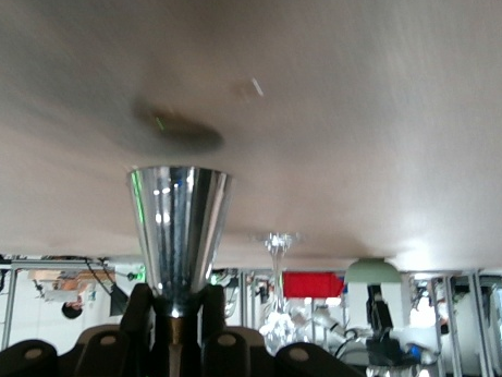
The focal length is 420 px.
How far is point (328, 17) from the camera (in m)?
0.08
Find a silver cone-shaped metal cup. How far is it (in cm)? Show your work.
Pixel: (182, 203)
Edge pixels: (180, 167), (180, 316)
Span in pixels = 316 - 167 = 149 px
Physical span ≈ 5.0 cm
Distance from the camera = focal length × physical span / span in pixels = 420 × 5.0 / 149 = 14.1 cm
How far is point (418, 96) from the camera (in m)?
0.12
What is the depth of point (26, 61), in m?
0.10
